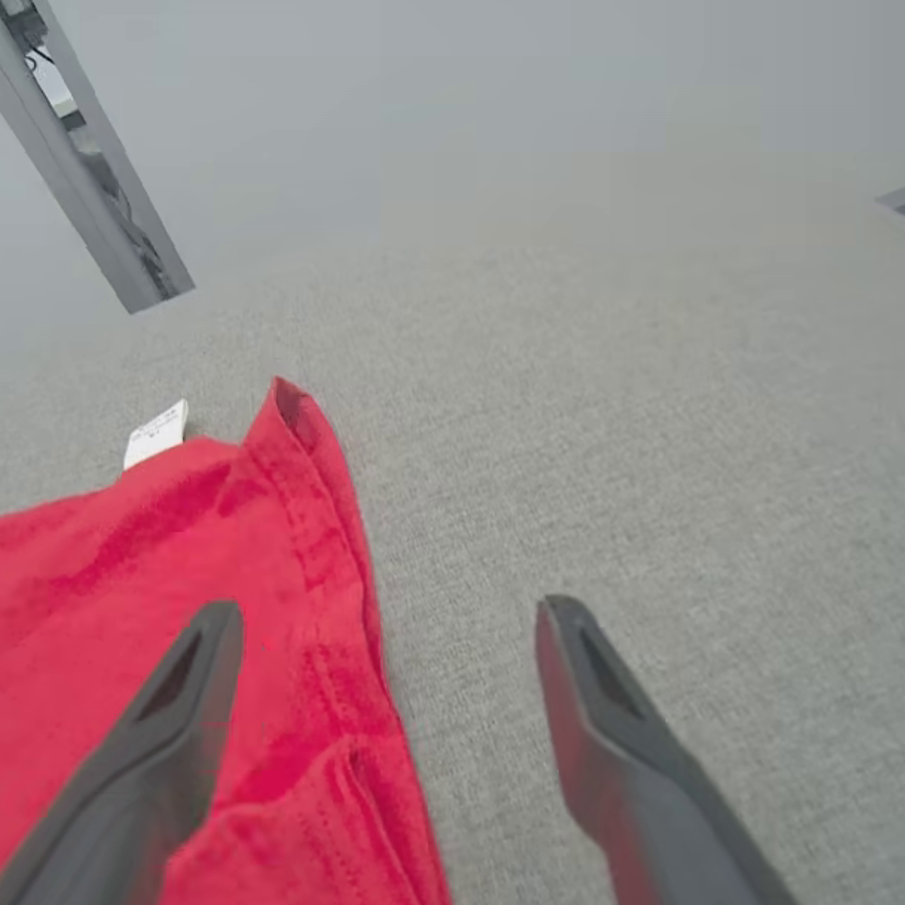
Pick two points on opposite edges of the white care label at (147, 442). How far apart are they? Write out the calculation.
True size ≈ 2.8 cm
Edges: (125, 457), (186, 417)
Size in pixels = √((186 - 125)² + (457 - 417)²) = 73 px
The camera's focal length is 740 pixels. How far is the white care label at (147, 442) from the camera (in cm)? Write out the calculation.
Distance = focal length · true size / size in pixels = 740 · 2.8 / 73 = 28.4 cm
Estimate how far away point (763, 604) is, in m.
0.17
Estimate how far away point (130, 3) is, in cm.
55.8
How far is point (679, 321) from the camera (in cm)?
25.9
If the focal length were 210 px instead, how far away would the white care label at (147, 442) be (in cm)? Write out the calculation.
Distance = focal length · true size / size in pixels = 210 · 2.8 / 73 = 8.1 cm
